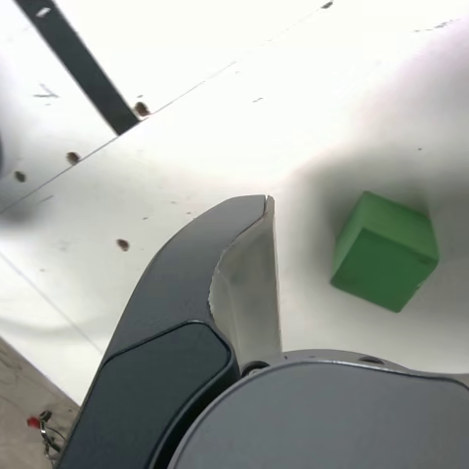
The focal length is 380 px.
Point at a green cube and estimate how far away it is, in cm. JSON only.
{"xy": [385, 251], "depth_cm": 17.8}
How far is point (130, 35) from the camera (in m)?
0.19
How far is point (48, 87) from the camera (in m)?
0.22
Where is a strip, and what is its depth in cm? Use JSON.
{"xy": [77, 63], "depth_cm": 20.5}
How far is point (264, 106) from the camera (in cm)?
19.5
